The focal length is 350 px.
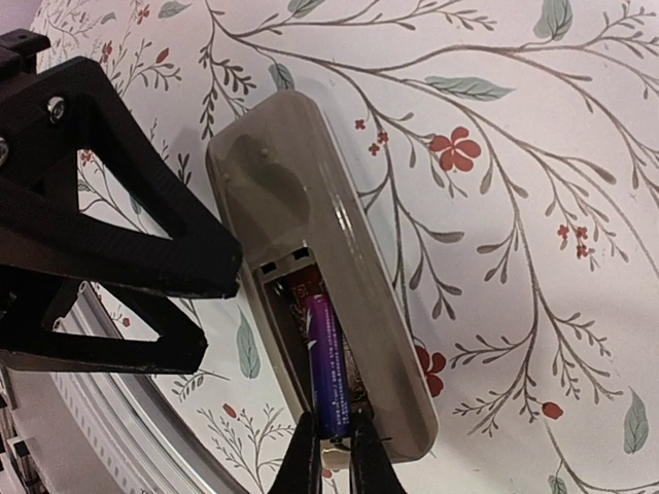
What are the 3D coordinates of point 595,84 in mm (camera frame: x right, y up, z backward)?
(84, 51, -81)

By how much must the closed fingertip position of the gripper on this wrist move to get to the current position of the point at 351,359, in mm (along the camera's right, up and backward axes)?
(5, 18, -7)

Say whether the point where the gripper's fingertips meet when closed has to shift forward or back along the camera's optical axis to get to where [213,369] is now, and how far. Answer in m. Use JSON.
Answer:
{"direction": "forward", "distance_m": 0.059}

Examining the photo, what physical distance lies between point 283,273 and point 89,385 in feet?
0.752

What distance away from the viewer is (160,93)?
0.531 ft

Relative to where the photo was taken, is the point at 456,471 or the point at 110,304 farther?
the point at 110,304

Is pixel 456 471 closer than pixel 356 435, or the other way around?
pixel 356 435

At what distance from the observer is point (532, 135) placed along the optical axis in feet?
0.303

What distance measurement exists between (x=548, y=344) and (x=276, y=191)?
0.098 meters

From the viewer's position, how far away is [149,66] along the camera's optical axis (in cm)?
16.7

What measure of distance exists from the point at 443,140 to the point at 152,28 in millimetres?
186

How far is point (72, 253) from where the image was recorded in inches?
2.22

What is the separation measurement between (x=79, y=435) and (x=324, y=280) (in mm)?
324

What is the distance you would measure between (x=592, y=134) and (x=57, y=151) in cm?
15.2

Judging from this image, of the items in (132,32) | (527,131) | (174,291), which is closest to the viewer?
(174,291)

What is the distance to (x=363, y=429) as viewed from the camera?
0.079m

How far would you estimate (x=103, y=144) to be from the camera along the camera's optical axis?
0.078 meters

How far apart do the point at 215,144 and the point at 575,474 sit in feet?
0.584

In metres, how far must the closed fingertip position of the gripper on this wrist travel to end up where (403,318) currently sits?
0.038

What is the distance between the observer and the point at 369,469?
2.48 inches

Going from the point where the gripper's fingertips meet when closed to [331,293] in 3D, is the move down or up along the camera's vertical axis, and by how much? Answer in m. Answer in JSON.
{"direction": "up", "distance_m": 0.038}

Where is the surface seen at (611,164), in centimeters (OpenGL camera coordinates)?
(8.6, 2.5, -8.2)

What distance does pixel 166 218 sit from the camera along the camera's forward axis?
0.259 feet

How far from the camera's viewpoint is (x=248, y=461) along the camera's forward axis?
0.483 ft

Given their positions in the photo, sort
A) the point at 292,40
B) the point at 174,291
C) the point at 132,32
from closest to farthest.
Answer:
1. the point at 174,291
2. the point at 292,40
3. the point at 132,32

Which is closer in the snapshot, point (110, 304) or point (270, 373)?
point (270, 373)

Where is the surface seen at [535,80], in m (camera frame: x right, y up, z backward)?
(0.065, 0.052, -0.090)
